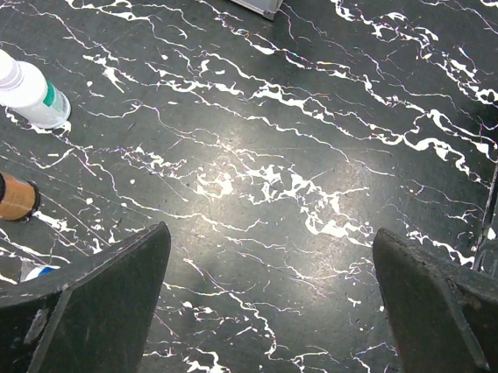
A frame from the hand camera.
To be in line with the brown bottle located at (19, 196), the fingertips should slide 24 centimetres left.
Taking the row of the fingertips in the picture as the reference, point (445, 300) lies below it.
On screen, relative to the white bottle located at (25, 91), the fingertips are lower.
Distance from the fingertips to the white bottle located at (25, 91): 30 centimetres.
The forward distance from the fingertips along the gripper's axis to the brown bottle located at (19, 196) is 12 centimetres.
